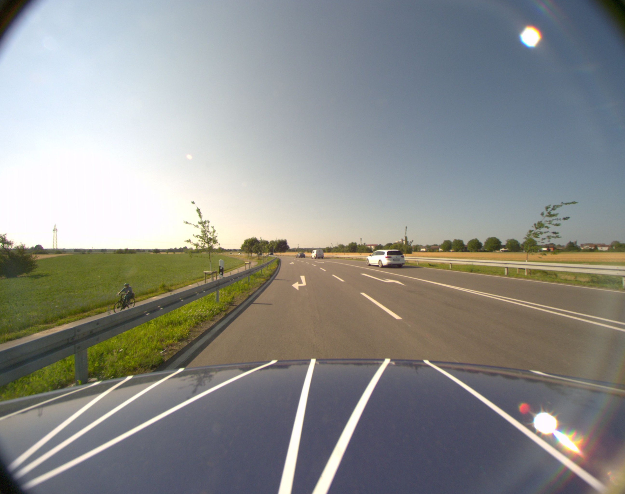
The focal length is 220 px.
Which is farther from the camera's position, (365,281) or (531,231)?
(531,231)

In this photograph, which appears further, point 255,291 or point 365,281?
point 365,281

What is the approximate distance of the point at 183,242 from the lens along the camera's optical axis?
13338 millimetres

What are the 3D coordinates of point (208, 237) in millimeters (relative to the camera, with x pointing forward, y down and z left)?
(13966, -762, 6718)

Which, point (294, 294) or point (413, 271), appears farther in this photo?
point (413, 271)

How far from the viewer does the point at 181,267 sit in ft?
151

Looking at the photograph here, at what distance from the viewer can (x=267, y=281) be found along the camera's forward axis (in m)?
12.0

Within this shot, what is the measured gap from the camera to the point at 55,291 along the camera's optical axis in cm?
1980

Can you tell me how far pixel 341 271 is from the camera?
1684cm

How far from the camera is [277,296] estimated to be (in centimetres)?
822

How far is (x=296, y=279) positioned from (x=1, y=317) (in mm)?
16133

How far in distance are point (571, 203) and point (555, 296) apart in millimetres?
10052

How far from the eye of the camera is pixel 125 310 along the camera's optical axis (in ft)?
46.7

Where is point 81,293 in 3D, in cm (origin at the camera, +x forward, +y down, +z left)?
(1914, 382, 2024)

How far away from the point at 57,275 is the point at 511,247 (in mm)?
55279

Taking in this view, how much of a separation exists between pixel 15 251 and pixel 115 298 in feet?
115

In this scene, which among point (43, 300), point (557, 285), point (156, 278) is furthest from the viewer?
point (156, 278)

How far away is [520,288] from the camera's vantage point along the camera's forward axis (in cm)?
836

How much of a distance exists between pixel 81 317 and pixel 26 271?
37.2 metres

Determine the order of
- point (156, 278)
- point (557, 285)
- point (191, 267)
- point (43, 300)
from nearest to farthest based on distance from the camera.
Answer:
point (557, 285) → point (43, 300) → point (156, 278) → point (191, 267)

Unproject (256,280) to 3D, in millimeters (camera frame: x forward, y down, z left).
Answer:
(12213, 1741, 3173)

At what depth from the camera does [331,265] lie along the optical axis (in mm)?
23538

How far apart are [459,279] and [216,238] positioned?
14239mm
